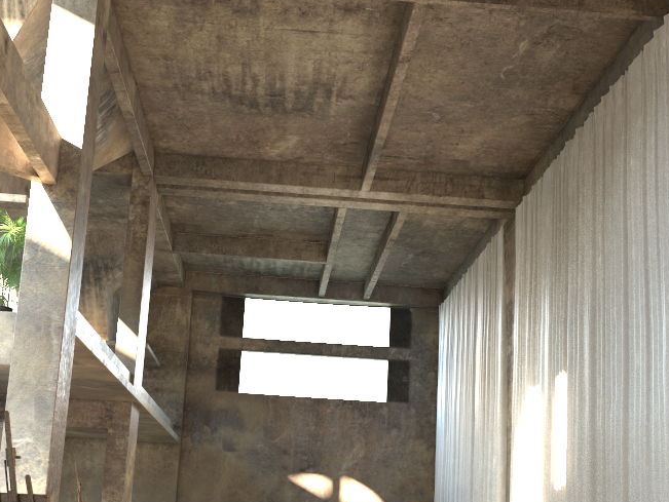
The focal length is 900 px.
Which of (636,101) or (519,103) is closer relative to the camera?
(636,101)

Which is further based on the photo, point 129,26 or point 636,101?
point 129,26

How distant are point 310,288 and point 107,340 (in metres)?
6.75

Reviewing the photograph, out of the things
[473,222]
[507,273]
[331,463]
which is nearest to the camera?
[507,273]

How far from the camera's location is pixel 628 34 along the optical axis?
587 inches

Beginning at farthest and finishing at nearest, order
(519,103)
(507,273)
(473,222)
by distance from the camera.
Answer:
(473,222)
(507,273)
(519,103)

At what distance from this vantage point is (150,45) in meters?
15.8

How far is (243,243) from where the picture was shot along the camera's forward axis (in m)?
25.2

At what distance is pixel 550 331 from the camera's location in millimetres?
16812

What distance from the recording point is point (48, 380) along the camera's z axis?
1119 centimetres

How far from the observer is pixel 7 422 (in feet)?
20.5

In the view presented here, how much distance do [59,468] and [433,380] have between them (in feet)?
60.7

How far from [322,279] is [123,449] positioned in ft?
33.7

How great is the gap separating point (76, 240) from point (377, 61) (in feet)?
21.4

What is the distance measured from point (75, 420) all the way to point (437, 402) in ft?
42.2

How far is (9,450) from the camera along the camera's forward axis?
6248 millimetres

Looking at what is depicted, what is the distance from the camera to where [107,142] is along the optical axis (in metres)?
18.6

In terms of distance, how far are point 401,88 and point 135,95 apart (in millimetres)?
5015

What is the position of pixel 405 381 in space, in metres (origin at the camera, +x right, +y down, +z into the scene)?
(2.26, 4.14, 28.52)

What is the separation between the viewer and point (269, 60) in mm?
16122

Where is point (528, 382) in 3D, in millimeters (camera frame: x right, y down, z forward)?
(3875, 2622, 17963)

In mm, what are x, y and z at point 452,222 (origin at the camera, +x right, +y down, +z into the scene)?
(2989, -697, 23330)

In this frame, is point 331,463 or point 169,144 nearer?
point 169,144
